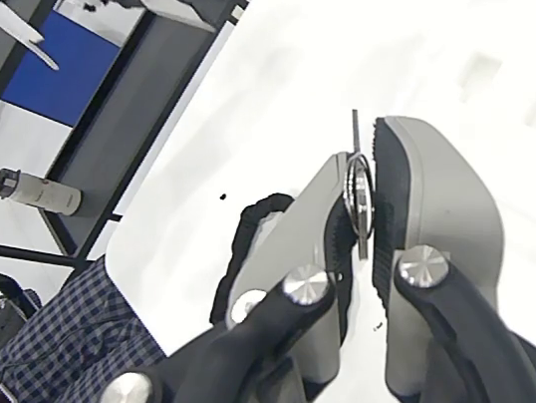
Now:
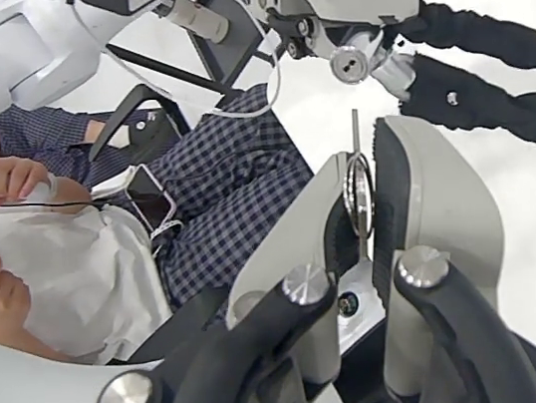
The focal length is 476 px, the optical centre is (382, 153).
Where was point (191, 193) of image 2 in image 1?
[35, 384]
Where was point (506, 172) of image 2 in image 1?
hidden
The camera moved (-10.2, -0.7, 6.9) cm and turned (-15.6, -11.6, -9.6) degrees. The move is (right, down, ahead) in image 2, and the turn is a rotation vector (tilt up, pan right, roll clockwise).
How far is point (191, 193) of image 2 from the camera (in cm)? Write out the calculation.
In image 1: (35, 384)
Lens distortion: too large to triangulate
Estimated depth: about 92.9 cm
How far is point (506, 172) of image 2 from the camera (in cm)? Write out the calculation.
In image 1: hidden, so can't triangulate
Estimated depth: about 49.6 cm
